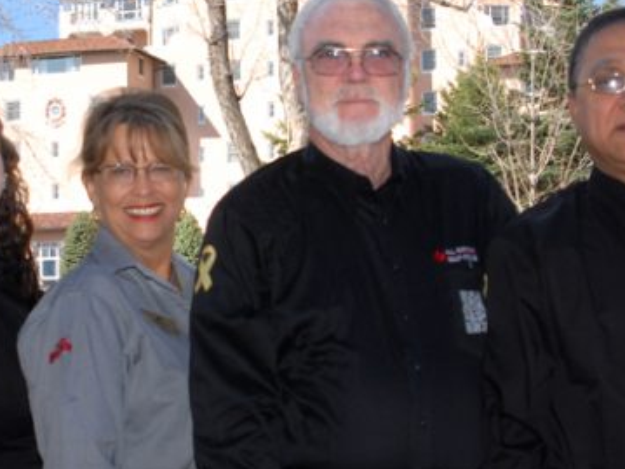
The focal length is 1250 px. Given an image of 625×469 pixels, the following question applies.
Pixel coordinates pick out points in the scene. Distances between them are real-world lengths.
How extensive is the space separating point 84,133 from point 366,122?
0.85 meters

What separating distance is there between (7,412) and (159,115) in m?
0.94

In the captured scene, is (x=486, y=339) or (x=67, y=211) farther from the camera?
(x=67, y=211)

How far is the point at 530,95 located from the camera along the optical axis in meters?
30.2

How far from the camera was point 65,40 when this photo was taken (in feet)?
247

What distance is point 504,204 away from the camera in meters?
3.66

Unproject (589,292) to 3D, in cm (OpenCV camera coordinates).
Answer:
(70, 15, 319)

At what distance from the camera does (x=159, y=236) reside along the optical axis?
11.5ft

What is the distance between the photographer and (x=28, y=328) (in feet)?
10.7

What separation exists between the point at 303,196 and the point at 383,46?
1.56ft

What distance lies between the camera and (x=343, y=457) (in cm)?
307

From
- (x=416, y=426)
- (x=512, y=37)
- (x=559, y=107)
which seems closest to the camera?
(x=416, y=426)

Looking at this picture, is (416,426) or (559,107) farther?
(559,107)

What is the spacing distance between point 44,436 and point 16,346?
31cm

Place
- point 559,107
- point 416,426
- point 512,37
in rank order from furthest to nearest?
1. point 512,37
2. point 559,107
3. point 416,426

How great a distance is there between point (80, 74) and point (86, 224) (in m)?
36.8

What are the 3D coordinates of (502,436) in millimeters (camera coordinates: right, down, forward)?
(478, 510, 3164)

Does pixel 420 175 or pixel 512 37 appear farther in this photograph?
pixel 512 37

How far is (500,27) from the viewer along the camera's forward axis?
6523 centimetres

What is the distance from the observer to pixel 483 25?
60337 millimetres

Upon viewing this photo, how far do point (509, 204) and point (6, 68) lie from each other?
2223cm

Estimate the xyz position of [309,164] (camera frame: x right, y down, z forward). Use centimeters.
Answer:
(-1, -19, 340)

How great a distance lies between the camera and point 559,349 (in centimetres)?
320
